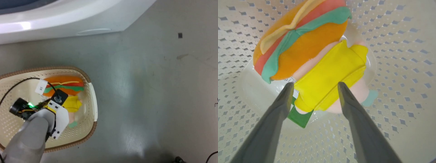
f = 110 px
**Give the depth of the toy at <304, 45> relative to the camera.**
11.8 cm

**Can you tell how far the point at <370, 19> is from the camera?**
14.9 cm

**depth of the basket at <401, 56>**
15.2 cm

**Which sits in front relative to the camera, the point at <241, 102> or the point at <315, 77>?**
the point at <315, 77>

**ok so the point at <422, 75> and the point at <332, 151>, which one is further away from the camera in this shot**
the point at <332, 151>

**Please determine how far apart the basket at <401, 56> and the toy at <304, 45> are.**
12.8 cm

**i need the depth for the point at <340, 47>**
13.0 cm

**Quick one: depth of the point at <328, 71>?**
12.8 cm

